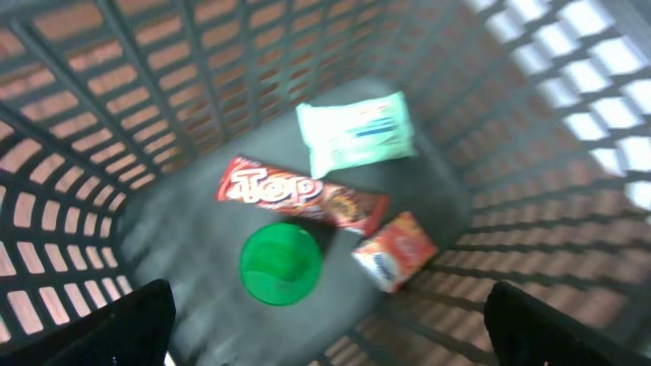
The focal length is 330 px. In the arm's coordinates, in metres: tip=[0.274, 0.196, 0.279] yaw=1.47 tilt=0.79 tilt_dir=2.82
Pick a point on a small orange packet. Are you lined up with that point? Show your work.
Small orange packet: at (394, 253)
Where the gripper would land, going straight down: (276, 293)
Error right in the picture ≈ 0.121 m
Error up in the picture ≈ 0.039 m
Picture right, in the arm's axes = (cos(yaw), sin(yaw)) = (cos(1.47), sin(1.47)) = (0.101, 0.995)
Picture up, in the arm's axes = (-sin(yaw), cos(yaw)) = (-0.995, 0.101)
Move = error right × picture right + error up × picture up = 0.121 × (0.101, 0.995) + 0.039 × (-0.995, 0.101) = (-0.027, 0.124) m
Target = tip + move = (0.274, 0.196) + (-0.027, 0.124) = (0.247, 0.320) m
Length of the move = √((-0.027)² + 0.124²) = 0.127 m
Lined up (within 0.02 m)? 0.127 ≥ 0.02, so no
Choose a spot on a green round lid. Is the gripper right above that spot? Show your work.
Green round lid: at (281, 254)
Where the gripper would land, going straight down: (276, 293)
Error right in the picture ≈ 0.001 m
Error up in the picture ≈ 0.029 m
Picture right, in the arm's axes = (cos(yaw), sin(yaw)) = (cos(1.47), sin(1.47)) = (0.101, 0.995)
Picture up, in the arm's axes = (-sin(yaw), cos(yaw)) = (-0.995, 0.101)
Move = error right × picture right + error up × picture up = 0.001 × (0.101, 0.995) + 0.029 × (-0.995, 0.101) = (-0.029, 0.004) m
Target = tip + move = (0.274, 0.196) + (-0.029, 0.004) = (0.245, 0.200) m
Length of the move = √((-0.029)² + 0.004²) = 0.029 m
Lined up (within 0.02 m)? 0.029 ≥ 0.02, so no
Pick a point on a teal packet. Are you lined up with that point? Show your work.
Teal packet: at (358, 133)
Where the gripper would land, going straight down: (276, 293)
Error right in the picture ≈ 0.087 m
Error up in the picture ≈ 0.174 m
Picture right, in the arm's axes = (cos(yaw), sin(yaw)) = (cos(1.47), sin(1.47)) = (0.101, 0.995)
Picture up, in the arm's axes = (-sin(yaw), cos(yaw)) = (-0.995, 0.101)
Move = error right × picture right + error up × picture up = 0.087 × (0.101, 0.995) + 0.174 × (-0.995, 0.101) = (-0.164, 0.104) m
Target = tip + move = (0.274, 0.196) + (-0.164, 0.104) = (0.110, 0.300) m
Length of the move = √((-0.164)² + 0.104²) = 0.194 m
Lined up (within 0.02 m)? 0.194 ≥ 0.02, so no
